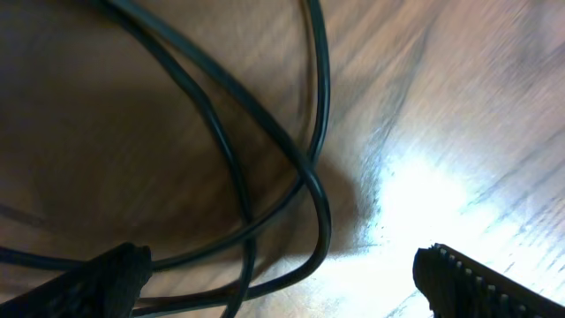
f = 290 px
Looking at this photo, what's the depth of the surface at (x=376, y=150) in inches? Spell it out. five inches
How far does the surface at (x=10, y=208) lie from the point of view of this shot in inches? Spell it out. four inches
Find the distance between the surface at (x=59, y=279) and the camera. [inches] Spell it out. three inches
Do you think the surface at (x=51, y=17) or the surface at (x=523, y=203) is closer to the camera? the surface at (x=51, y=17)
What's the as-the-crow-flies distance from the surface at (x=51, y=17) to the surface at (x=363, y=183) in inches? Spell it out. five inches
